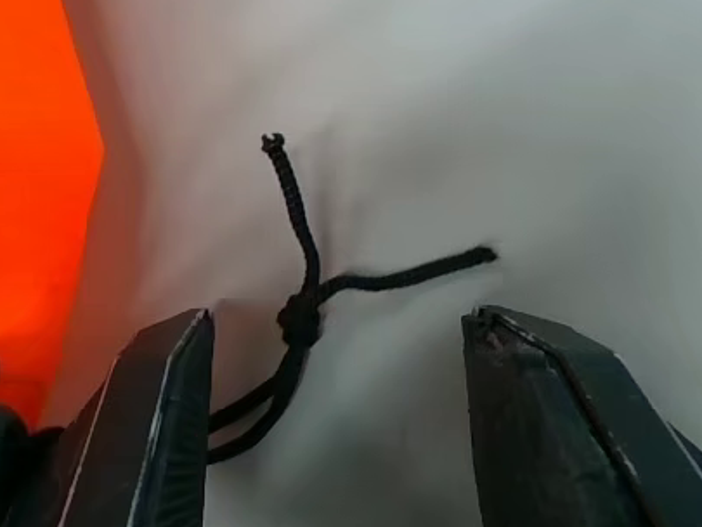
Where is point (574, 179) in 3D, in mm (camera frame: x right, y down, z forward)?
(34, -13, 110)

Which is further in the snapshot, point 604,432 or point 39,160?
point 39,160

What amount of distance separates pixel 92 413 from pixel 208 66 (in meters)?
0.08

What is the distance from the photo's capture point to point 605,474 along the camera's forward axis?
2.52 inches

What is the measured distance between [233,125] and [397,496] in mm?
68

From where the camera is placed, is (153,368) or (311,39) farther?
(311,39)

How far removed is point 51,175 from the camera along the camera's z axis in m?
0.10

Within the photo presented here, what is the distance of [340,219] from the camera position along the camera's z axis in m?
0.11

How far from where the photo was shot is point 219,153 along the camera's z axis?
118mm

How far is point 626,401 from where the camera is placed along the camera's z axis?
0.228 feet

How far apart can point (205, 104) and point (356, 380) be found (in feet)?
0.19

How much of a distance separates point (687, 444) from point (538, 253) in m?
0.04

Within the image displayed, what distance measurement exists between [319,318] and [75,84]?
2.22 inches

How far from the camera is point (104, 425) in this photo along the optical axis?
0.219 feet

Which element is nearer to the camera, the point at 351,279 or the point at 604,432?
the point at 604,432

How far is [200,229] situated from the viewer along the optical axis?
0.372 feet

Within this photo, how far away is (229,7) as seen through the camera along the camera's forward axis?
0.429 feet

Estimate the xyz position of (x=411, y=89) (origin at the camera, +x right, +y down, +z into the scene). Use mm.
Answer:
(10, -30, 119)

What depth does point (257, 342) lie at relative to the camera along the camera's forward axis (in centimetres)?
10.5

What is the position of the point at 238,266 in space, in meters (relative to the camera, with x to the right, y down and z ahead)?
(-0.018, 0.000, 0.110)
